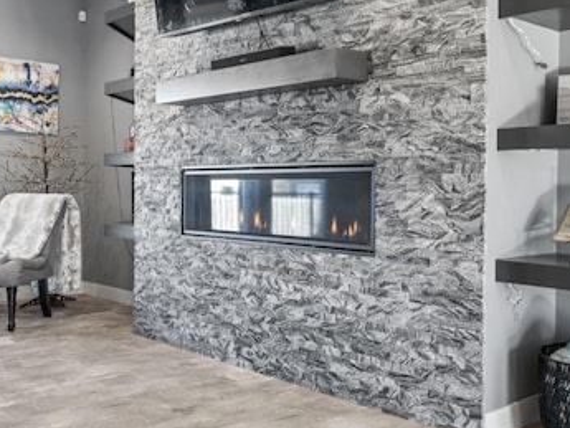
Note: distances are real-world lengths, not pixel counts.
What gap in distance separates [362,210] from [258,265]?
73 centimetres

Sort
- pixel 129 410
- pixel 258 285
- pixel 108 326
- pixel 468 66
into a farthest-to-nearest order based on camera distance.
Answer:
pixel 108 326 → pixel 258 285 → pixel 129 410 → pixel 468 66

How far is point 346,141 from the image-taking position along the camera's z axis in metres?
2.82

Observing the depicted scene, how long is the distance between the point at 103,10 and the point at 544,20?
4217 millimetres

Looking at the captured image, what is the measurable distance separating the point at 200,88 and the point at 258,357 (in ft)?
4.21

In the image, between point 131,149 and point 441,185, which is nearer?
point 441,185

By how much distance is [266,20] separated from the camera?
3.25 metres

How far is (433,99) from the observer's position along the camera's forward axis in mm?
2454

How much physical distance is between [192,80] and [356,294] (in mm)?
1336

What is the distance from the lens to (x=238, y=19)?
3.28m

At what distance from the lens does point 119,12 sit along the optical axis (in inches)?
175

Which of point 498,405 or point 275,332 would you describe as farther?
point 275,332

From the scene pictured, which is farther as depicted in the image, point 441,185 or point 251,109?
point 251,109

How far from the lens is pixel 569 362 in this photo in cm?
213

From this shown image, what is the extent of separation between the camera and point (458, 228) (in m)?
2.38

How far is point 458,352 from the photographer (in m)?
2.38

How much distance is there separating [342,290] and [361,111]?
725mm

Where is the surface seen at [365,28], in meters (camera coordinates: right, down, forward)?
(0.32, -0.73, 2.73)

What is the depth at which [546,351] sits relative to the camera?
2.38m

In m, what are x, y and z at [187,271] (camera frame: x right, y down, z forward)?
(-0.51, 0.31, 3.84)

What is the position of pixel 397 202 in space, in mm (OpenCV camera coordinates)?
(423, -43, 2597)

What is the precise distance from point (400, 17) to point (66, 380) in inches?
84.6

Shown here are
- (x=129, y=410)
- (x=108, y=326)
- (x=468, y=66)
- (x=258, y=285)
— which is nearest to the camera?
(x=468, y=66)
